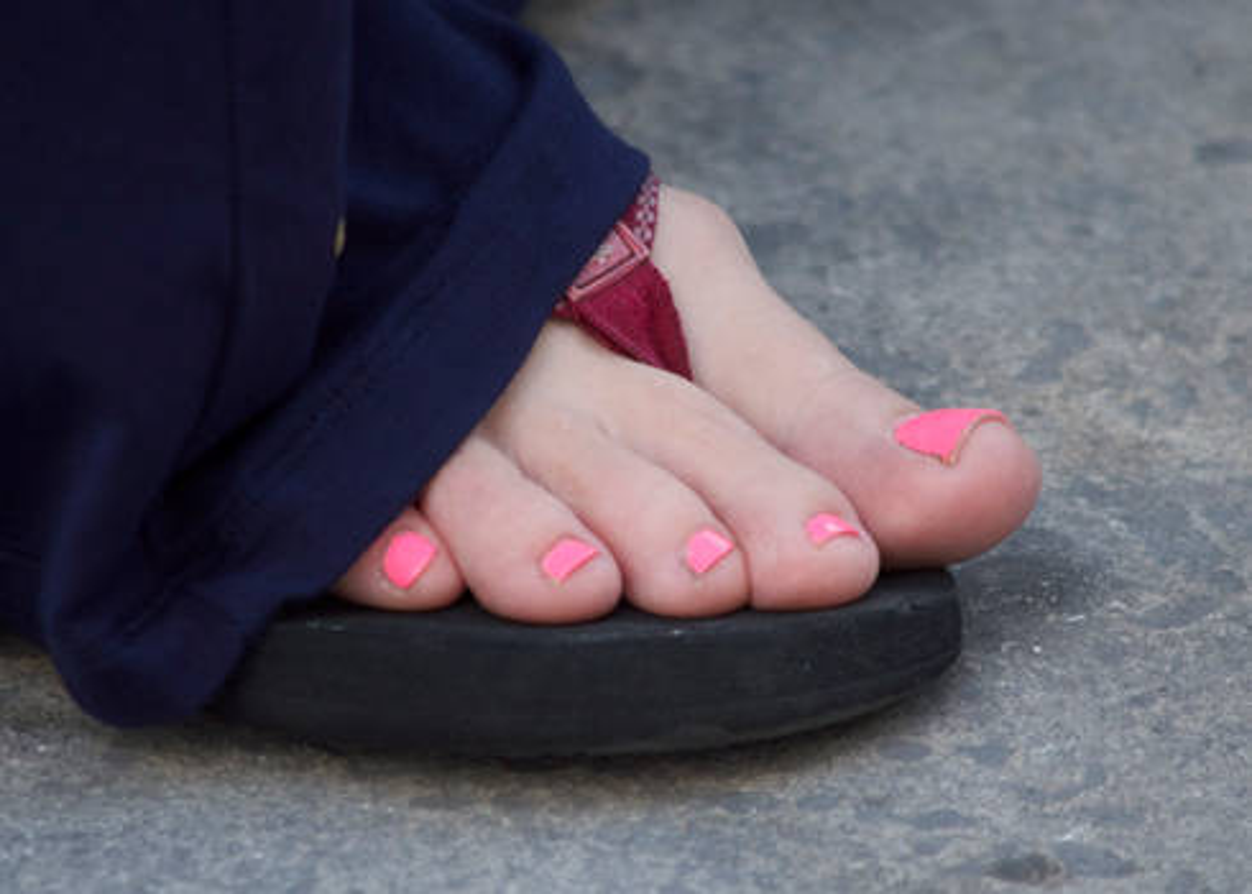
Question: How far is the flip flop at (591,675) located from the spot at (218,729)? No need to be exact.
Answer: About 6 centimetres.

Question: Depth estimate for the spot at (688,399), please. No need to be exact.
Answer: Around 48 centimetres.

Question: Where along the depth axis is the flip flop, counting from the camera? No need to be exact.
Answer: Around 44 centimetres.

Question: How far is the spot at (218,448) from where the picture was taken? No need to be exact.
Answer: The camera is 45 centimetres from the spot at (218,448).

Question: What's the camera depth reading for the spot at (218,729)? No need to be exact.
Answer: Roughly 47 centimetres from the viewpoint.

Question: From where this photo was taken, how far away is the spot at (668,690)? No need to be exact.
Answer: About 44 centimetres.

